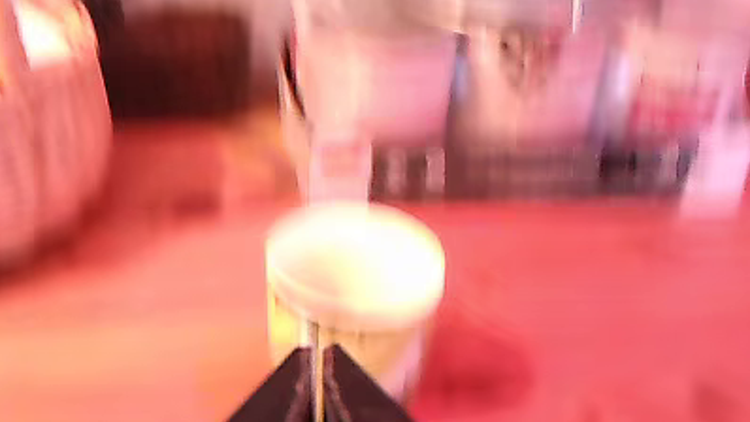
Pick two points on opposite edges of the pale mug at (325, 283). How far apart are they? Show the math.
Physical size ≈ 7.6 cm
Opposite edges: (266, 266), (433, 314)
Size in the image = sqrt((433 - 266)^2 + (314 - 266)^2) = 174 px
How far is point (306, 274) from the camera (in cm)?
42.4
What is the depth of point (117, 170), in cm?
60.3
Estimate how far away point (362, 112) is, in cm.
54.0
